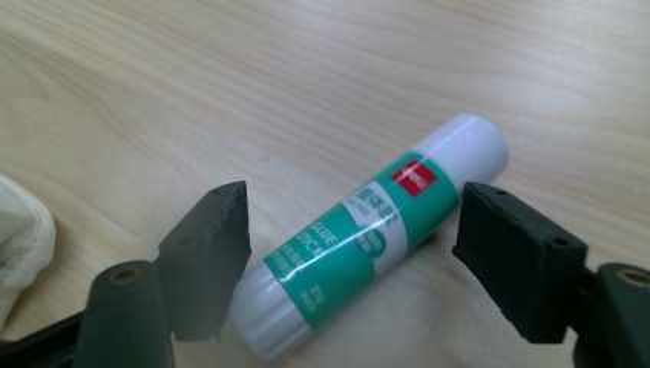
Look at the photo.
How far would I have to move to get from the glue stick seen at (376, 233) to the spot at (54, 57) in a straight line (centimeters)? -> 17.8 cm.
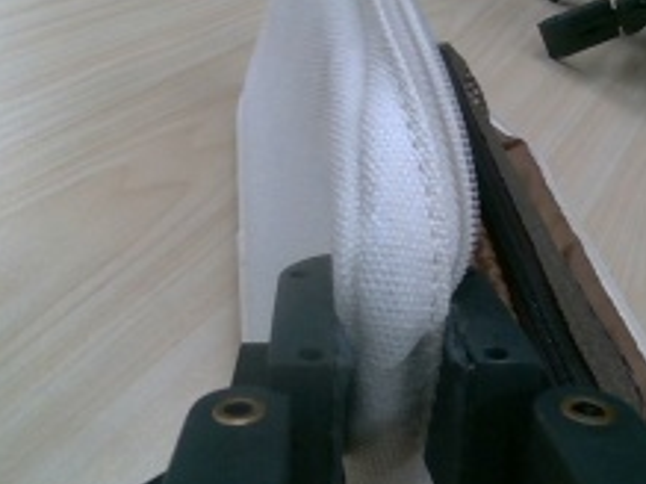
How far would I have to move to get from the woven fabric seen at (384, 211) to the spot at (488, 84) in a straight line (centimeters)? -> 28.2 cm.
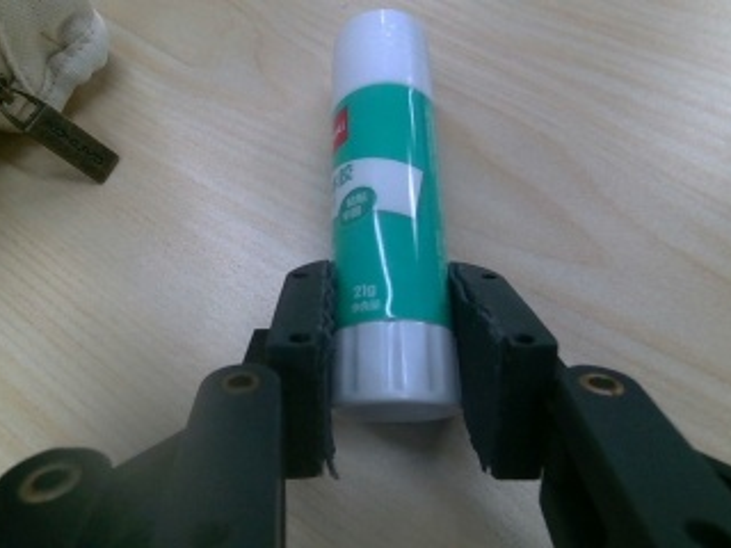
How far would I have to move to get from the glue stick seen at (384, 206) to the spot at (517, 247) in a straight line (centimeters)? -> 5.0 cm.
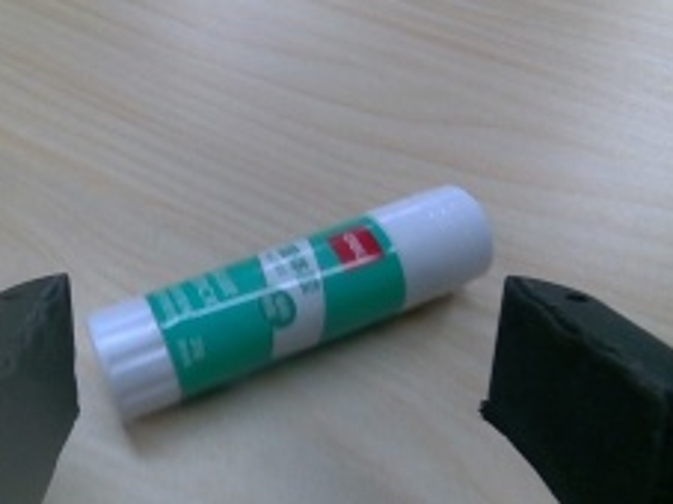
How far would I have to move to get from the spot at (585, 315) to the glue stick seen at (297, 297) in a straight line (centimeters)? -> 6.8 cm.
